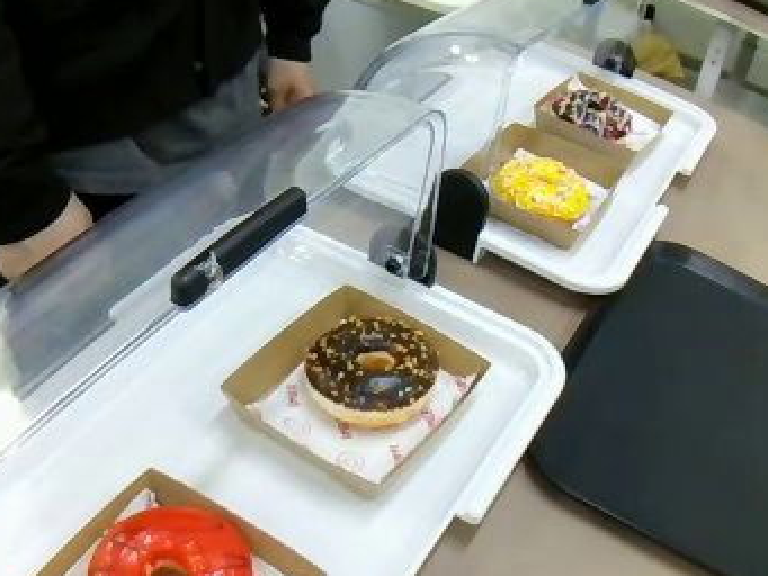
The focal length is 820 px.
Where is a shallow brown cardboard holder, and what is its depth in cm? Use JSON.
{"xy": [264, 372], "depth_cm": 55.2}
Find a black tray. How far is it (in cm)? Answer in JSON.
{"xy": [710, 417], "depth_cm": 60.8}
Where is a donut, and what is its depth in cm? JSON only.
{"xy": [170, 574], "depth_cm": 43.7}
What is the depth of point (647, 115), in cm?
91.5
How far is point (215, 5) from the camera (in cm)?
66.7
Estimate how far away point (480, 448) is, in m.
0.549
